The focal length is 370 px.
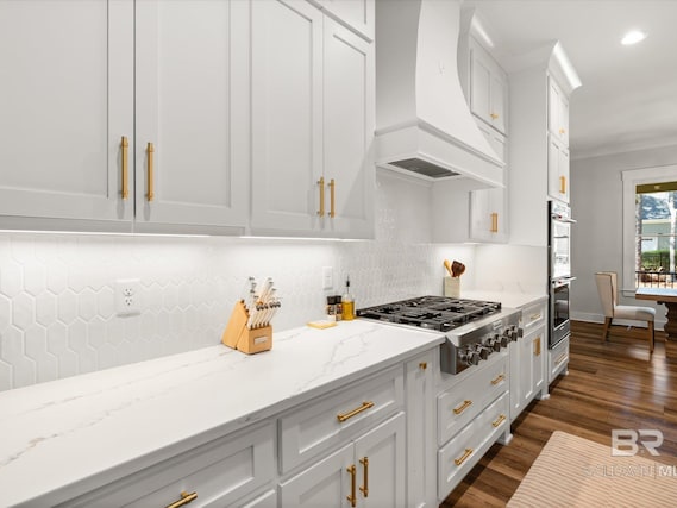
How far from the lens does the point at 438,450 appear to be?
5.55 feet

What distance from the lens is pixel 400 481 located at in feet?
4.80

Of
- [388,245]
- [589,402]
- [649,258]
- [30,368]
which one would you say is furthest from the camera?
[649,258]

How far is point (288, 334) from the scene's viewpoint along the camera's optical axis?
1716mm

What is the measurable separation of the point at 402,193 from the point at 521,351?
139 cm

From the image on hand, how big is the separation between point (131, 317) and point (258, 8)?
3.77 ft

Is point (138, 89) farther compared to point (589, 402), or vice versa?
point (589, 402)

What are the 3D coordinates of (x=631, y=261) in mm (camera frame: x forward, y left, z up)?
(5654, -4550, -110)

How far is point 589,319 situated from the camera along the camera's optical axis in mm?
5969

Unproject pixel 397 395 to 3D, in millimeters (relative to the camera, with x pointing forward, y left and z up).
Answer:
(1439, -232, -549)

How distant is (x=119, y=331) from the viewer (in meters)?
1.28

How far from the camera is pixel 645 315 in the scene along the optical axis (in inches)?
178

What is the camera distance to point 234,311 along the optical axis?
1.51 m

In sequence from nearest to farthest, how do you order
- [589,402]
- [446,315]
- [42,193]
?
[42,193] → [446,315] → [589,402]

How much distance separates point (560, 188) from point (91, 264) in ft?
12.2

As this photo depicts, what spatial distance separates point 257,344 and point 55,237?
2.40 ft

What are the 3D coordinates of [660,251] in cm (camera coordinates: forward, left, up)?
(550, -488, 4)

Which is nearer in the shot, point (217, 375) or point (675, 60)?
point (217, 375)

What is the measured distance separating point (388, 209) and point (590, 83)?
2.81m

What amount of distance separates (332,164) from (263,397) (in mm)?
963

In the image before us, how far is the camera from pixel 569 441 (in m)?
2.43

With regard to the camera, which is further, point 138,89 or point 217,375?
point 217,375

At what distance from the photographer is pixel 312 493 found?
1117 mm
